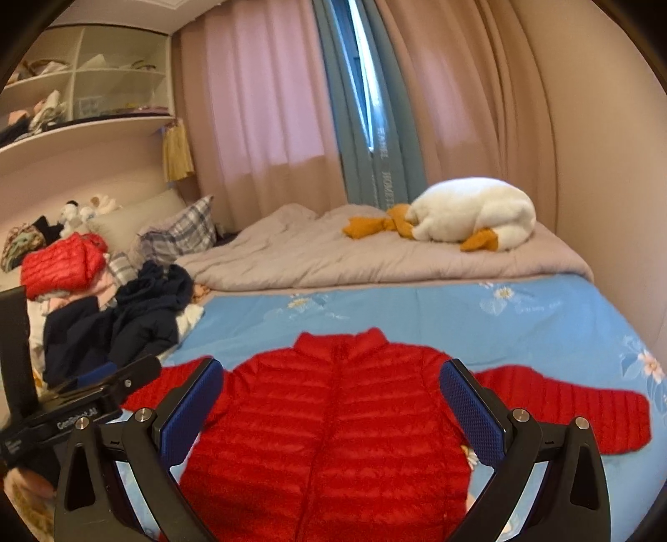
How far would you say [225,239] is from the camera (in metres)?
1.38

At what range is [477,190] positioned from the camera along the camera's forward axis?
2.295ft

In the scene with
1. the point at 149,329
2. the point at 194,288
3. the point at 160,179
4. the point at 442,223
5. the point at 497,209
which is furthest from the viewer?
the point at 160,179

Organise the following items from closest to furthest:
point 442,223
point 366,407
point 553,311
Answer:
point 366,407
point 553,311
point 442,223

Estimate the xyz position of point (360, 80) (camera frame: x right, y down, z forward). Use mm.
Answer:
(151, -1116, 1064)

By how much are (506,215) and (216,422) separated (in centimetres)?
92.3

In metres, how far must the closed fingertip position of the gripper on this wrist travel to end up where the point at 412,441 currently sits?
0.26

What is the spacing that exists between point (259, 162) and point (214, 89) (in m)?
0.66

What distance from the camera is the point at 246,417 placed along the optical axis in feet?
1.23

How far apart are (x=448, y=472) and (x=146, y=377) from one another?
1.077 feet

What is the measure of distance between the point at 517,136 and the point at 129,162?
2.35 m

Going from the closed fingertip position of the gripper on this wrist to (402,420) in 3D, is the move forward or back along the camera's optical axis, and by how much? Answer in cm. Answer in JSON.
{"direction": "forward", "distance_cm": 19.3}

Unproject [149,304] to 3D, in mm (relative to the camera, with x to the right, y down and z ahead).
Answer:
(-586, 59, 666)

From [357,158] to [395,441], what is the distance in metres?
1.33

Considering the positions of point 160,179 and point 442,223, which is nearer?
point 442,223

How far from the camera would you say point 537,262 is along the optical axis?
1.986ft

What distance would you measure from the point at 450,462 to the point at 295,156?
154.3 centimetres

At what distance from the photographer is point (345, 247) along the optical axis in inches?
36.75

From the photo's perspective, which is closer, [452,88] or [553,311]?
[553,311]

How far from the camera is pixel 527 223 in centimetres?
67.2

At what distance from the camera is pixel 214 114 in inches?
50.05

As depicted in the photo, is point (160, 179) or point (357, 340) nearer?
point (357, 340)

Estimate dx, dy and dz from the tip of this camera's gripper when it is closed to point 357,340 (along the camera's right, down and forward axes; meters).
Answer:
(0.048, 0.069, 0.367)

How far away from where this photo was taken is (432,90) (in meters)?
0.98

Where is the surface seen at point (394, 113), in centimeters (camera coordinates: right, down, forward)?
(32.3, -90.0, 109.2)

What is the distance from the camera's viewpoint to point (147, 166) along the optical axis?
4.246ft

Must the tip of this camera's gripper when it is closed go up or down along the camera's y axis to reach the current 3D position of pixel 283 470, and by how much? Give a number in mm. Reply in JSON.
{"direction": "down", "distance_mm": 210}
